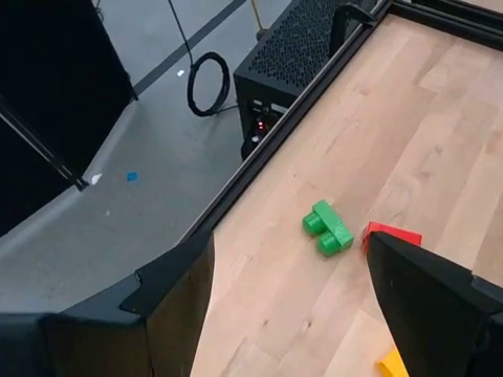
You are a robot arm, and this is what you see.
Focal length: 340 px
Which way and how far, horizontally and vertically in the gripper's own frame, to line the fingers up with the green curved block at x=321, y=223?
right by 6.3 centimeters, down by 12.9 centimeters
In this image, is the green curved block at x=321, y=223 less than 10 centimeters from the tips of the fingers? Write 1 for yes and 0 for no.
0
